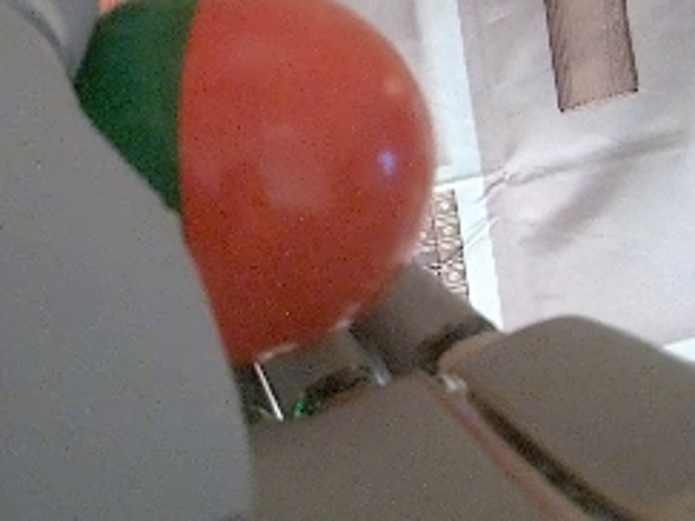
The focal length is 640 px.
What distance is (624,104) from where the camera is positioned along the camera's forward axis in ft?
1.74

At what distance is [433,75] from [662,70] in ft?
0.47

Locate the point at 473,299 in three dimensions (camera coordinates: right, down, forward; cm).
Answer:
(8.8, 2.8, 54.9)

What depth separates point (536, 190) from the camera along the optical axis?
53.7 cm

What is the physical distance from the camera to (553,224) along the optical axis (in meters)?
0.54

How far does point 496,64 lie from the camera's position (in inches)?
20.49

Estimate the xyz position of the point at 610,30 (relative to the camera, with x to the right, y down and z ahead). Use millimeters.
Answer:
(168, -146, 521)

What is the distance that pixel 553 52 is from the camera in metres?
0.52

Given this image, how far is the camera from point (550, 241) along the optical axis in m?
0.54

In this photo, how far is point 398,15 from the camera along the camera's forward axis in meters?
0.51

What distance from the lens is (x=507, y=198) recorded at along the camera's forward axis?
21.13 inches
